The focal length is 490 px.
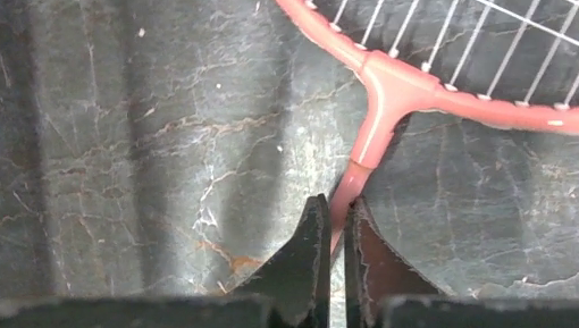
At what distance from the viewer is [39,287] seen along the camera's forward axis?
0.22 meters

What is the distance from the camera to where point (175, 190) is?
0.18 metres

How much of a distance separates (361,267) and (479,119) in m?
0.07

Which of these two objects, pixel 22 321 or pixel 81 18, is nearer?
pixel 22 321

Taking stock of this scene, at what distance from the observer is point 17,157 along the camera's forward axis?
209 millimetres

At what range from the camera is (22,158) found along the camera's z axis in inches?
8.21

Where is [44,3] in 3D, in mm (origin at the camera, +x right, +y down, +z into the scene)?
(-88, -58, 188)

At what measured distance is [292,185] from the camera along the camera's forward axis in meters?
0.16

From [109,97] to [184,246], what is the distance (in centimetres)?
6.1

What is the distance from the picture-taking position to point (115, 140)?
189mm

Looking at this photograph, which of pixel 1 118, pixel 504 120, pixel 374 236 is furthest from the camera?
pixel 1 118

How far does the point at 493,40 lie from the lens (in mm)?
130

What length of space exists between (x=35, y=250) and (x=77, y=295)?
2.6 cm

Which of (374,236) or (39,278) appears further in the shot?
(39,278)

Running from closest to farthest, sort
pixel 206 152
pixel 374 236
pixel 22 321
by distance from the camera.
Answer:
pixel 22 321 < pixel 374 236 < pixel 206 152

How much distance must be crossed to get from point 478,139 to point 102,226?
5.69 inches

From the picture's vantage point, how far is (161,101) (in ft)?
0.58

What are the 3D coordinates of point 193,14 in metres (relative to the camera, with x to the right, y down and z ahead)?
(-0.031, -0.049, 0.165)

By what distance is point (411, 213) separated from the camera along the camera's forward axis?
15.1cm

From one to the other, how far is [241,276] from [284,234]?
2.5cm

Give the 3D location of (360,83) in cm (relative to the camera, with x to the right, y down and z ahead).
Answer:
(2.2, -2.5, 14.8)

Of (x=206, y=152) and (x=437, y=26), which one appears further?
(x=206, y=152)

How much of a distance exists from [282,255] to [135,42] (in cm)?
11.1
